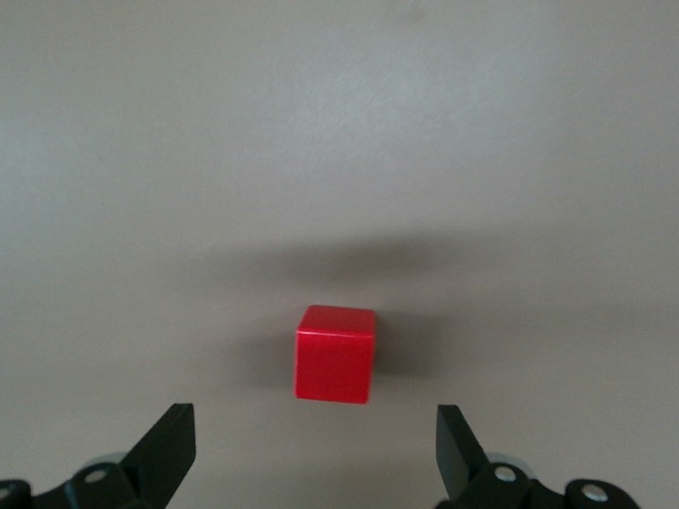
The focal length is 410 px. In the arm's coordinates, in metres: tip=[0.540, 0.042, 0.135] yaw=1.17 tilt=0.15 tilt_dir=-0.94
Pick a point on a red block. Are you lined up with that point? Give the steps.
Red block: pixel (335, 336)
Where the gripper would land: (338, 325)
Gap right in the picture ≈ -0.001 m
Gap up in the picture ≈ -0.004 m
Picture right, in the arm's axes = (cos(yaw), sin(yaw)) = (cos(1.17), sin(1.17)) = (0.390, 0.921)
Picture up, in the arm's axes = (-sin(yaw), cos(yaw)) = (-0.921, 0.390)
Move = gap right × picture right + gap up × picture up = -0.001 × (0.390, 0.921) + (-0.004) × (-0.921, 0.390) = (0.003, -0.002) m
New position = tip + move = (0.540, 0.042) + (0.003, -0.002) = (0.543, 0.040) m
Length of the move = √(0.003² + (-0.002)²) = 0.004 m
Lined up (within 0.02 m)? 0.004 < 0.02, so yes
